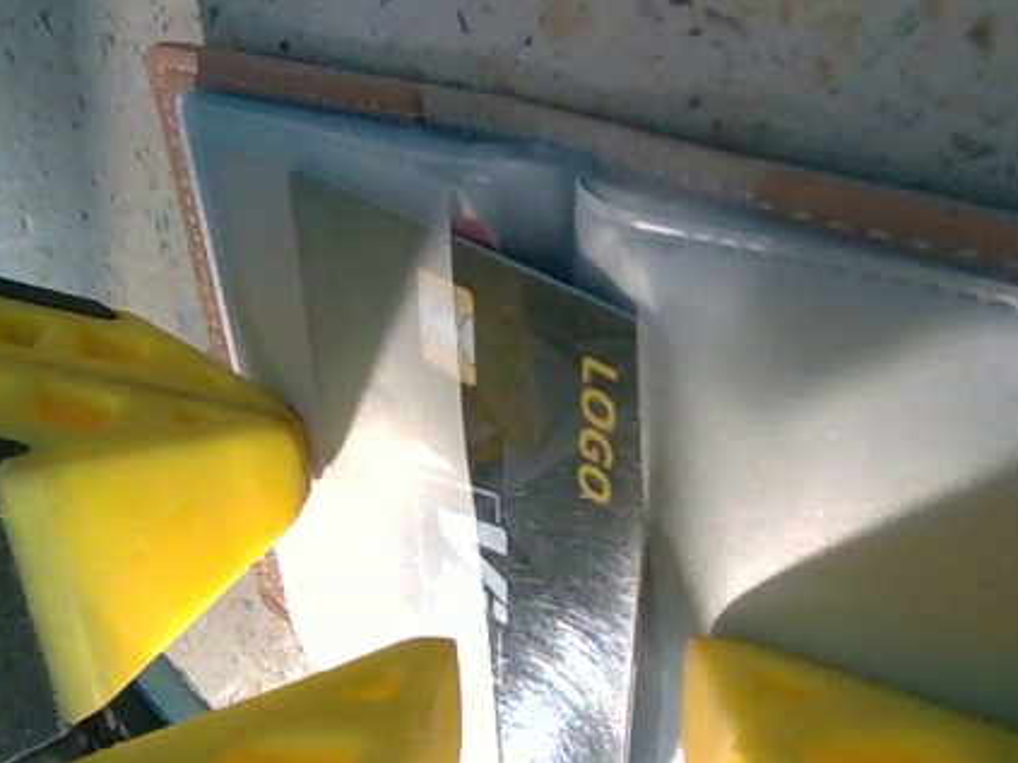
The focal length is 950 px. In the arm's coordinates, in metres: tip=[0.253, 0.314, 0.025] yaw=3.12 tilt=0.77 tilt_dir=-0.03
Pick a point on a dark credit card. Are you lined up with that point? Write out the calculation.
Dark credit card: pixel (566, 518)
Going straight down, the gripper lands at: (614, 650)
Offset right in the image: about -0.006 m
Offset up in the image: about 0.014 m
Image right, in the arm's axes = (cos(yaw), sin(yaw)) = (cos(3.12), sin(3.12)) = (-1.000, 0.022)
Image up, in the arm's axes = (-sin(yaw), cos(yaw)) = (-0.022, -1.000)
Move = offset right * image right + offset up * image up = -0.006 * (-1.000, 0.022) + 0.014 * (-0.022, -1.000) = (0.006, -0.014) m
Goal = tip + move = (0.253, 0.314) + (0.006, -0.014) = (0.259, 0.300) m
Length of the move = sqrt(0.006^2 + (-0.014)^2) = 0.015 m
Lined up (within 0.02 m)? 0.015 < 0.02, so yes
